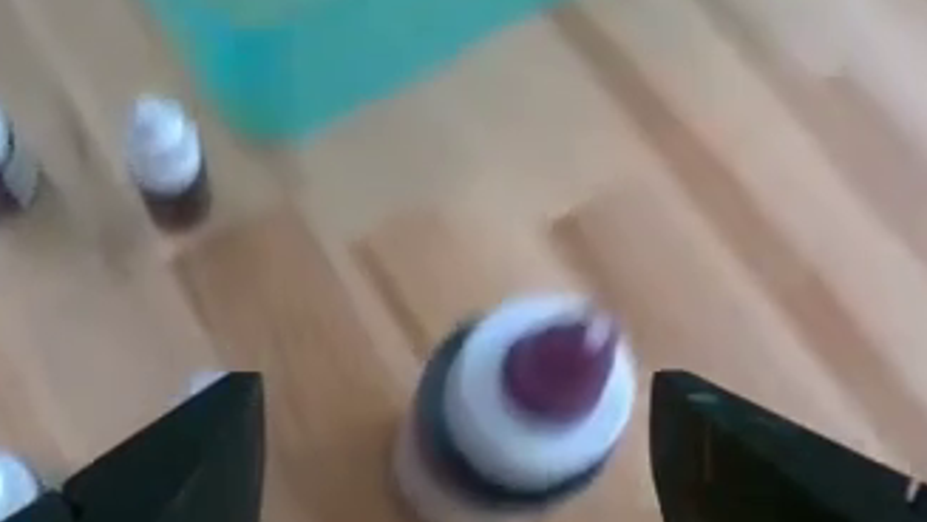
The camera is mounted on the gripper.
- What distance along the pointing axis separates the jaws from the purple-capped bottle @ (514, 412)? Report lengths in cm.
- Estimated 2 centimeters.
